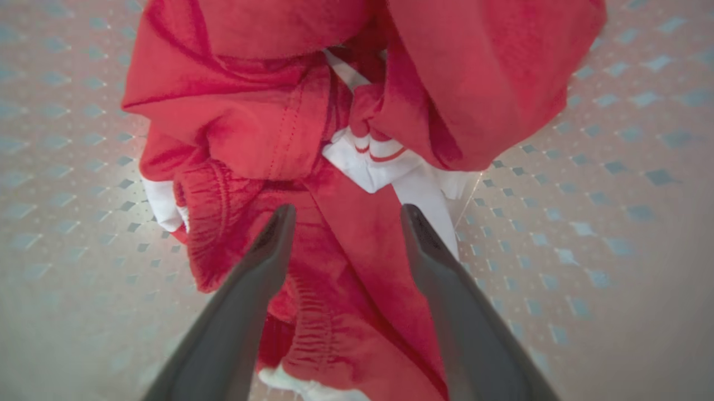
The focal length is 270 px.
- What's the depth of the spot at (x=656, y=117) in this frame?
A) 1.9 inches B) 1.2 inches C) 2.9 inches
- C)
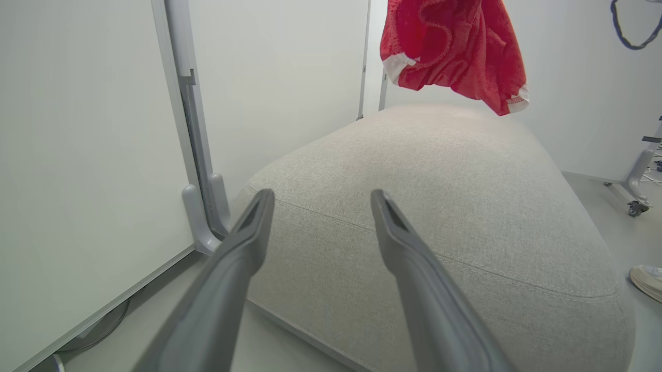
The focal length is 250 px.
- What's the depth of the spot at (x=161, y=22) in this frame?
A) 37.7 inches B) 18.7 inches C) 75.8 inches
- B)
